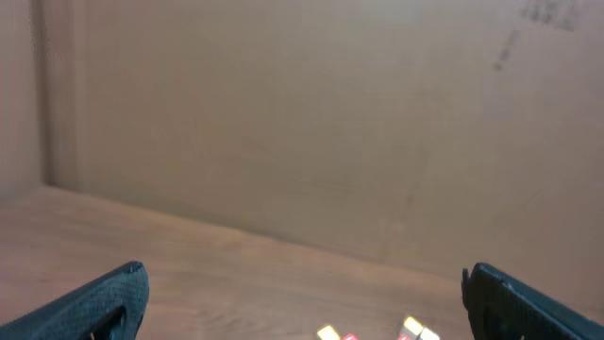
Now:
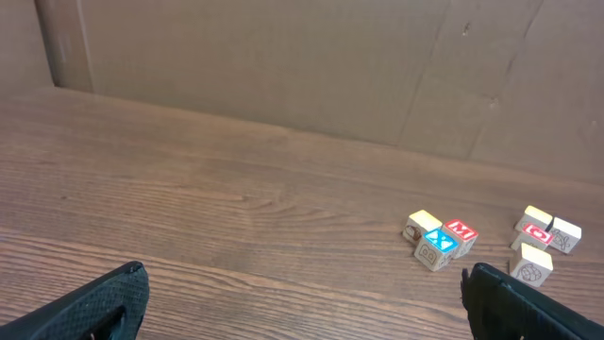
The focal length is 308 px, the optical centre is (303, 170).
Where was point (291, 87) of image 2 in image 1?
[247, 201]
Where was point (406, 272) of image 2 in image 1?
out of view
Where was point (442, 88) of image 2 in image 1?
[362, 211]
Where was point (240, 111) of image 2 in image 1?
[205, 215]
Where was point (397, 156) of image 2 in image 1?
[327, 260]
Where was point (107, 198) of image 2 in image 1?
hidden
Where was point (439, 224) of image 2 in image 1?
[338, 339]
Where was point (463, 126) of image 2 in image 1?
[379, 238]
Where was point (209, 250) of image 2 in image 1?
out of view
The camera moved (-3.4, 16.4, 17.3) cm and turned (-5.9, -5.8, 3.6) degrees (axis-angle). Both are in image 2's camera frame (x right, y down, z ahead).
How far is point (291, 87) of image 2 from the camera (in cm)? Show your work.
In image 1: (247, 201)
Lens distortion: small
Corrected for the turn = (247, 201) rotated by (5.9, 5.8, -3.6) degrees = (280, 171)
Shift in y = 171 - 87 = 84 px
Pixels from centre = 171 - 170 = 1 px
Depth = (focal length × move down - pixels from centre × move ahead) / shift = (308 × 16.4 - 1 × 17.3) / 84 = (5051.2 - 17.3) / 84 = 5033.9 / 84 = 59.9 cm
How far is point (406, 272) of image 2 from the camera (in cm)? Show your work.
In image 1: out of view, so can't triangulate
Depth ≈ 33.0 cm
